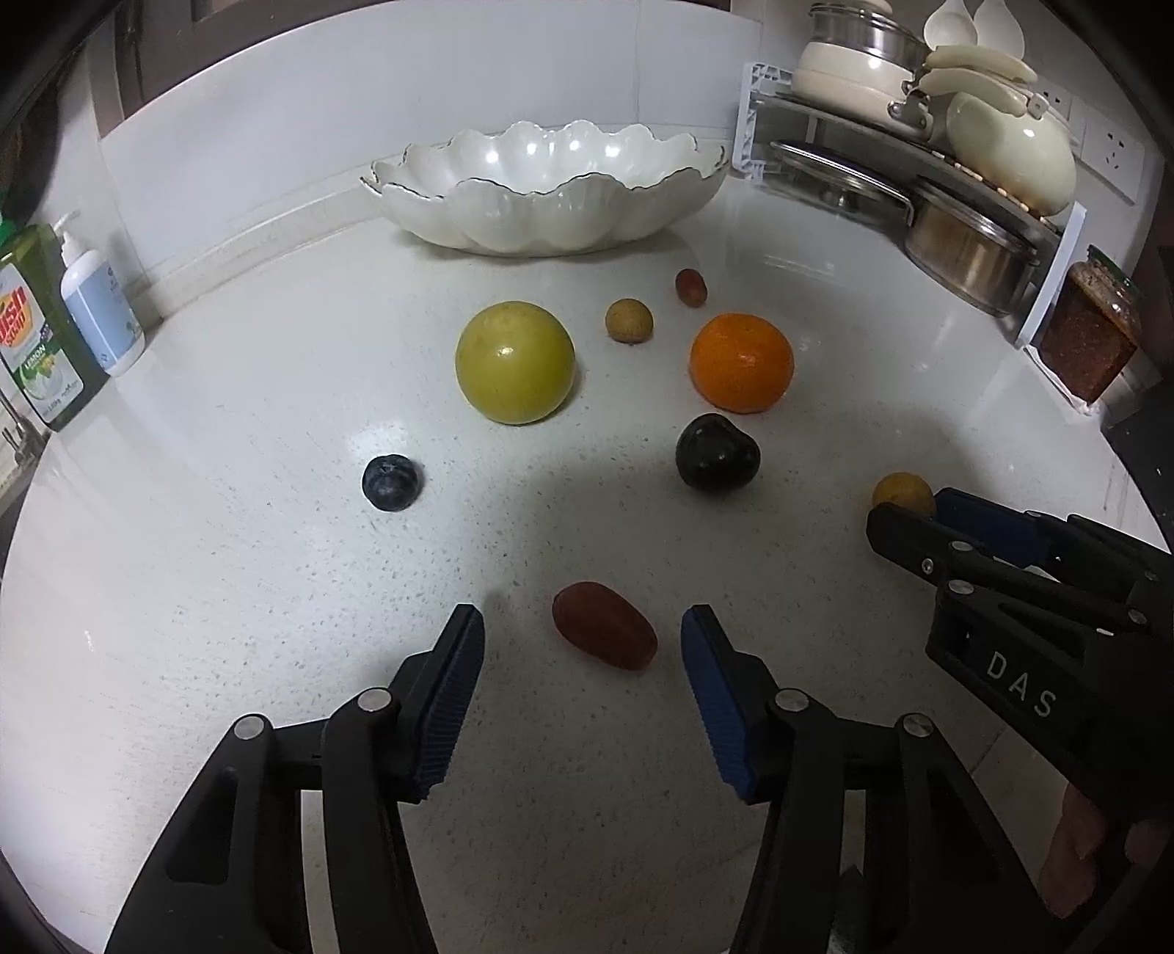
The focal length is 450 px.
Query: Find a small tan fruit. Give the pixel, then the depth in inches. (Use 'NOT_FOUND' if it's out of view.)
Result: (628, 321), 8.0 inches
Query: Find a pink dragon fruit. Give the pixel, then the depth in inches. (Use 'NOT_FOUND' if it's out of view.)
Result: NOT_FOUND
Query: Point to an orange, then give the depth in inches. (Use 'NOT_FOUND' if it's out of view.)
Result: (742, 362), 6.5 inches
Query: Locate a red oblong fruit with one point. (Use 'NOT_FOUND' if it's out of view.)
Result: (602, 635)
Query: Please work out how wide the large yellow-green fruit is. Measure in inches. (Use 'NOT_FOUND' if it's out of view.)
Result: 1.8 inches.
